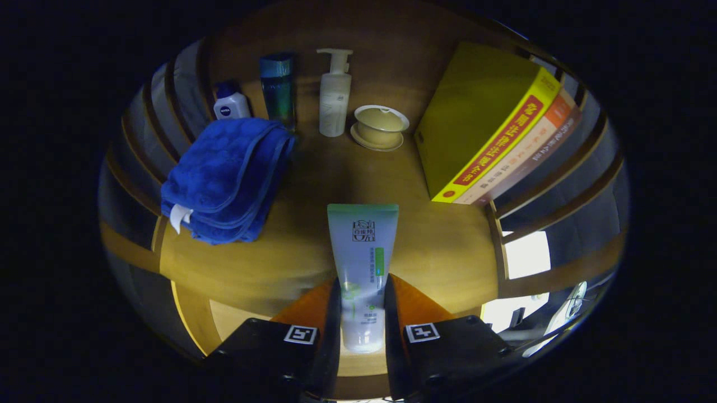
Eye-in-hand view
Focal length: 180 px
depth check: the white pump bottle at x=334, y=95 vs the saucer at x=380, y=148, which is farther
saucer

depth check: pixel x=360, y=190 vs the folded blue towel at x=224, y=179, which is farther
pixel x=360, y=190

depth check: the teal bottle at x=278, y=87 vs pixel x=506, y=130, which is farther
teal bottle at x=278, y=87

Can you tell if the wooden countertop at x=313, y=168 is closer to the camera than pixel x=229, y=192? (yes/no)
No.

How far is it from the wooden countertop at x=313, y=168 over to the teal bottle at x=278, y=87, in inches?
6.4

